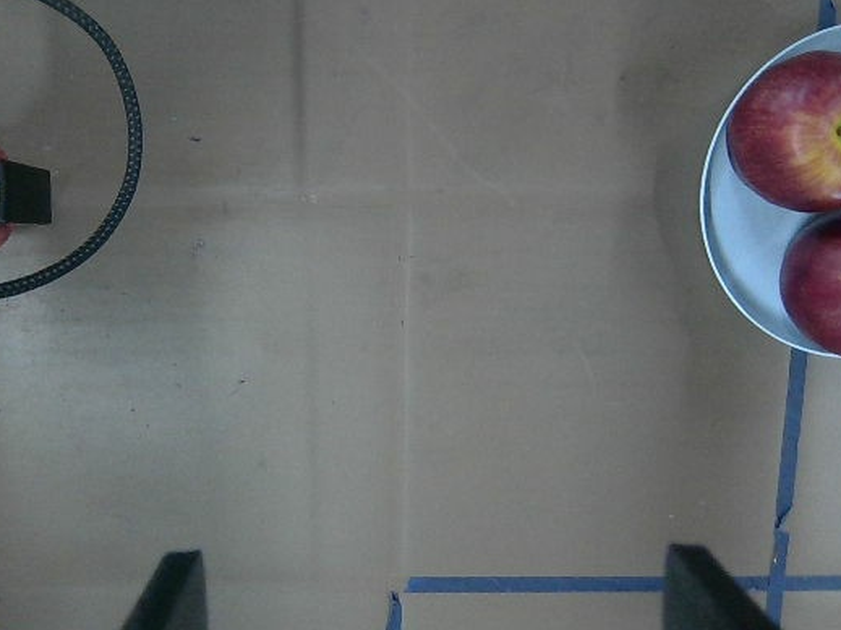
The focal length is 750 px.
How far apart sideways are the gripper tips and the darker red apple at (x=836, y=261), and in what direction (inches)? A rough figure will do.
right: 9
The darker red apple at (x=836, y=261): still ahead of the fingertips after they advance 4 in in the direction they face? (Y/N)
Y
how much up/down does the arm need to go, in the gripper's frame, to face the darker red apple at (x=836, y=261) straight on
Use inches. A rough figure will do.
up: 2
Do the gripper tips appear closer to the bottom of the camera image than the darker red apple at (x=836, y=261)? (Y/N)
Y
